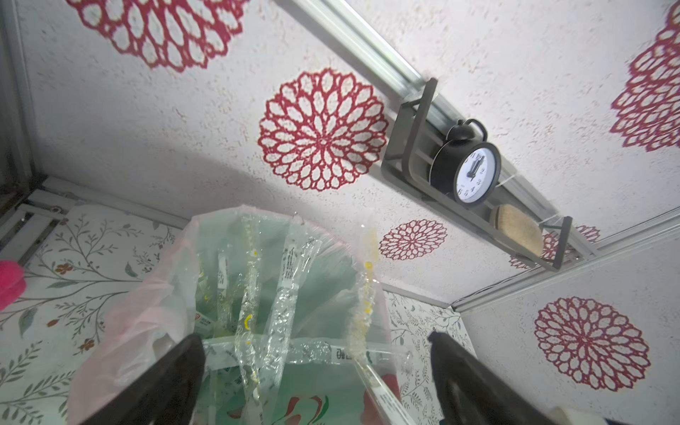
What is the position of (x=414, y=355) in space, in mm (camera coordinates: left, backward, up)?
(-236, -615, -353)

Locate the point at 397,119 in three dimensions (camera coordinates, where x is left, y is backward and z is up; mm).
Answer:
(-97, -310, 110)

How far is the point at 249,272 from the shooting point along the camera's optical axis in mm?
220

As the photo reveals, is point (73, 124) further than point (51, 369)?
Yes

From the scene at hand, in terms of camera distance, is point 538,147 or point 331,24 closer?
point 331,24

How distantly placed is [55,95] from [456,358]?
48.6 cm

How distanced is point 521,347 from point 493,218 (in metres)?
0.603

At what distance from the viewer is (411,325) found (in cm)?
66.6

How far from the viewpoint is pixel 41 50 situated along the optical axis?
27.5 cm

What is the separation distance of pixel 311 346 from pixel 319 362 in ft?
0.048

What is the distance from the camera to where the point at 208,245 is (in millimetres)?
204

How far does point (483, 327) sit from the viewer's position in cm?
82.7

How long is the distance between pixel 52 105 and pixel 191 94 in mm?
182

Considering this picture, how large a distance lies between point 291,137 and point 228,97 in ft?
0.328

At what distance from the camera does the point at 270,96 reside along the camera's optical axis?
1.078 feet

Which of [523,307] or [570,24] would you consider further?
[523,307]

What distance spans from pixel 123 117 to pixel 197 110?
0.336 ft

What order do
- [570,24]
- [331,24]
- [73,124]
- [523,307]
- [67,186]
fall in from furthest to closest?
[523,307]
[67,186]
[73,124]
[570,24]
[331,24]

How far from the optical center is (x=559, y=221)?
502mm

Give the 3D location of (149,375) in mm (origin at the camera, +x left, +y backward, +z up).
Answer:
(50, -68, -44)

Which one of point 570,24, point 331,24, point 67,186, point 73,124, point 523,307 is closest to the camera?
point 331,24

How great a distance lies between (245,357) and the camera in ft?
0.668

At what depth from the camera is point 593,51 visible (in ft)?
0.994
